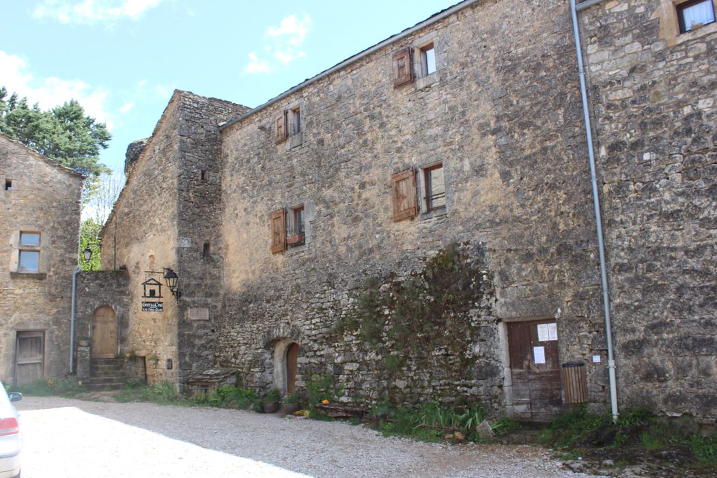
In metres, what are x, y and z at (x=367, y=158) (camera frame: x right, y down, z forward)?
(0.17, -1.47, 11.04)

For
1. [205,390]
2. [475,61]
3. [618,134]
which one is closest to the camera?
[618,134]

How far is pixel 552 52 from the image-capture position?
8656 mm

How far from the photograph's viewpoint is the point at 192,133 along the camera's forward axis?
14.4 meters

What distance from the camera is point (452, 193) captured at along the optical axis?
9.62m

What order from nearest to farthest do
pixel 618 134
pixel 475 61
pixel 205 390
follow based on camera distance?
1. pixel 618 134
2. pixel 475 61
3. pixel 205 390

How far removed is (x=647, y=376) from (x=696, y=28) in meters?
4.22

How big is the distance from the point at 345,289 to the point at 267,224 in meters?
2.93

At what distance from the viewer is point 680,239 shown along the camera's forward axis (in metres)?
7.16

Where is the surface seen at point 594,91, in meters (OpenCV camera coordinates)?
(3.13, -1.96, 8.09)

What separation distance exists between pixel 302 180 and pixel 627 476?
8.21 metres

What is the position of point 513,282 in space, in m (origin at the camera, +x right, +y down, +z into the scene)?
(2.20, 0.62, 8.67)

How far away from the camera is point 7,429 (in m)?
5.29

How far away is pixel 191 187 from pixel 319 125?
3.85 metres

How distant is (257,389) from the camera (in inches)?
498

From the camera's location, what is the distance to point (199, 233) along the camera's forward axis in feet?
46.3

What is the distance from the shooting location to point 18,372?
14453mm

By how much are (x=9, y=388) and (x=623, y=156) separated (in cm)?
1362

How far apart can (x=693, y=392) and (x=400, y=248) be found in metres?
4.83

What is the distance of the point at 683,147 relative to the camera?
286 inches

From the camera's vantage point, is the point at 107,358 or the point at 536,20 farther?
the point at 107,358

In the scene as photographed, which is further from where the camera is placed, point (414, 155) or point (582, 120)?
point (414, 155)

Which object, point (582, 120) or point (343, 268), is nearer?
point (582, 120)
